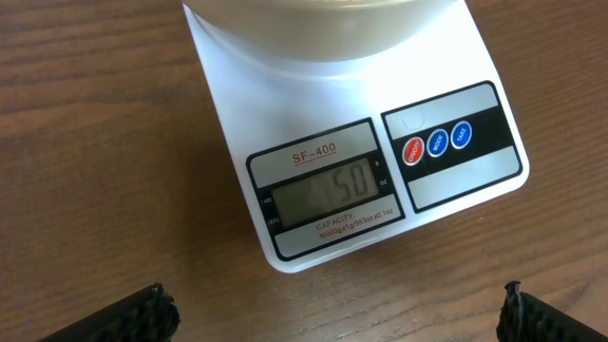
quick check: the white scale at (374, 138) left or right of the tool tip right
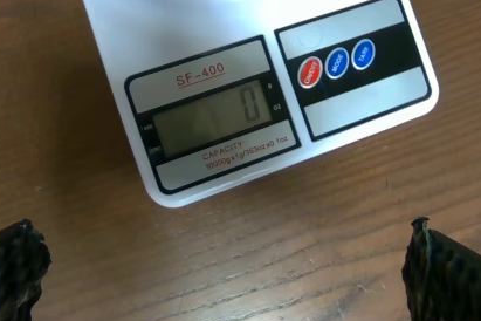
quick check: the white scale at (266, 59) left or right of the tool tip right
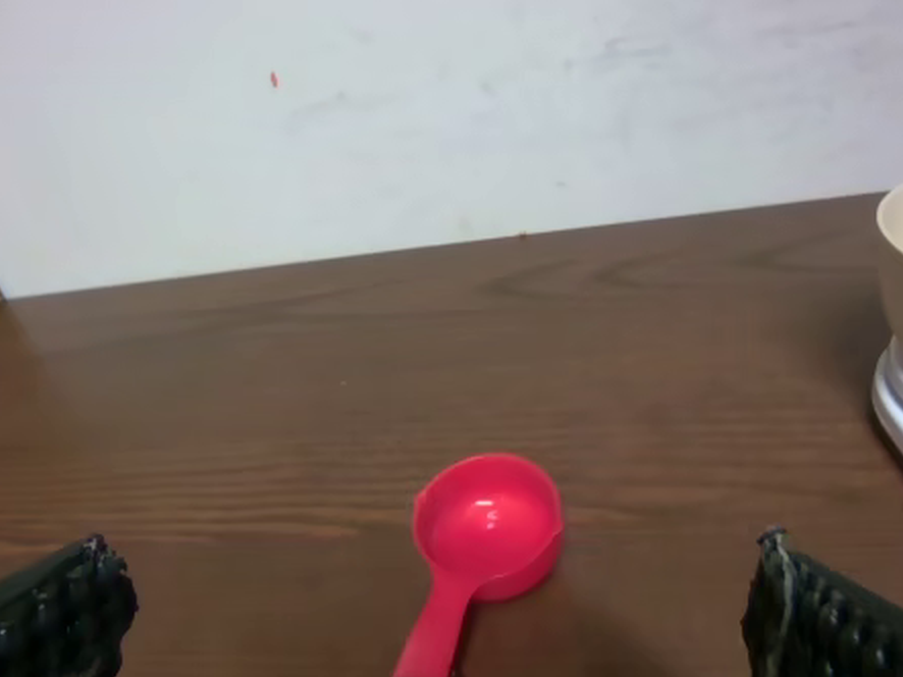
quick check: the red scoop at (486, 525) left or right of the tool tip right
